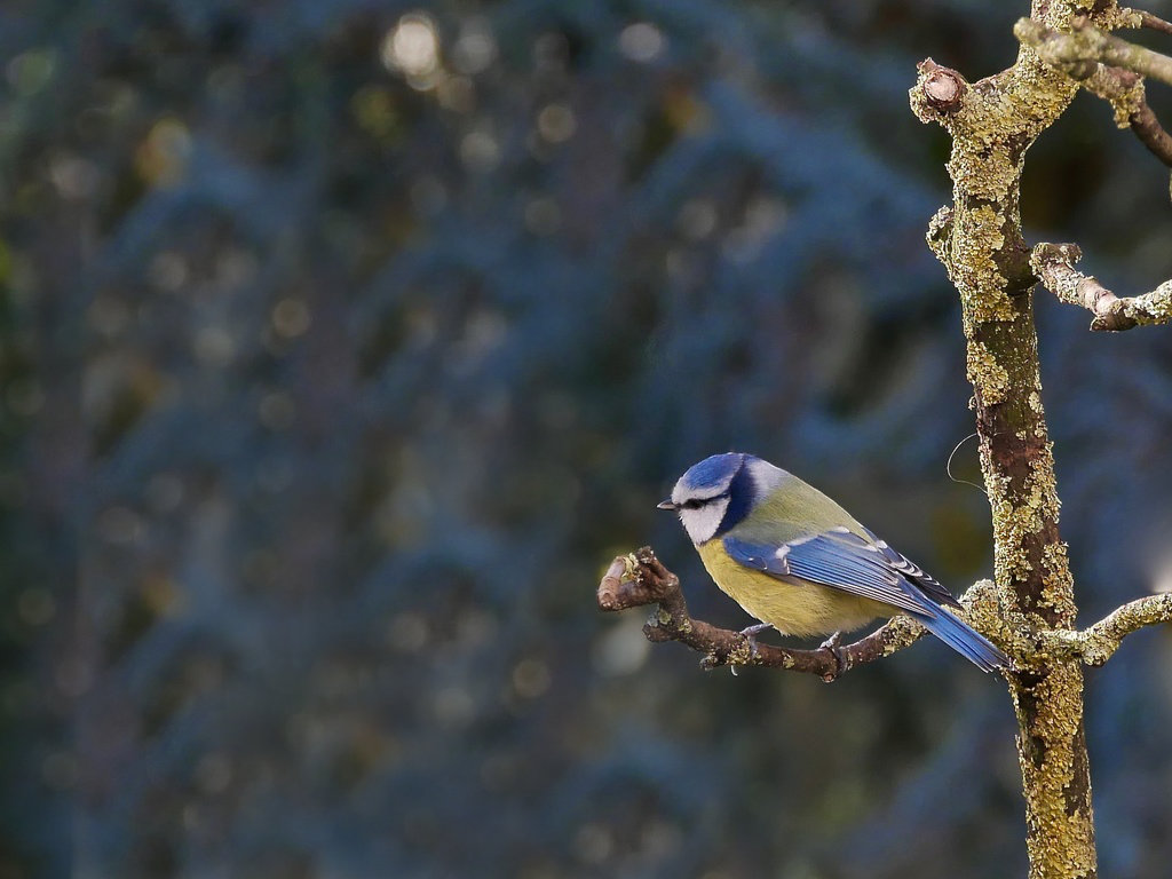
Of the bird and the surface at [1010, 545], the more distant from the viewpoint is the bird.
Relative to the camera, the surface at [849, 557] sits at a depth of 58 centimeters.
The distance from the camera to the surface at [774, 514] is 62 centimeters.
